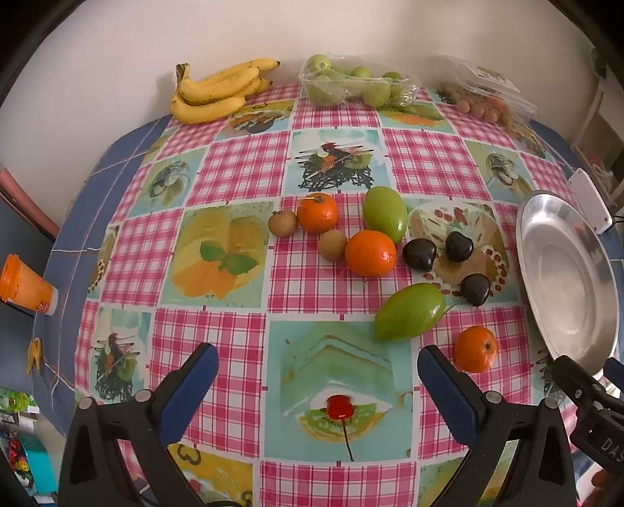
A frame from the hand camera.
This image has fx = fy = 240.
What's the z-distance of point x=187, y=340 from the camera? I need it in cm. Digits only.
18.9
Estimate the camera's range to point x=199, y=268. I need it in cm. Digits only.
21.8
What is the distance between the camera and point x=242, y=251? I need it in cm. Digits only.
22.0
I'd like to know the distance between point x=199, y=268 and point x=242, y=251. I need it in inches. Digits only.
1.9
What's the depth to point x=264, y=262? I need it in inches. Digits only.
8.4
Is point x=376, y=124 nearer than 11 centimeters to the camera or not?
No.
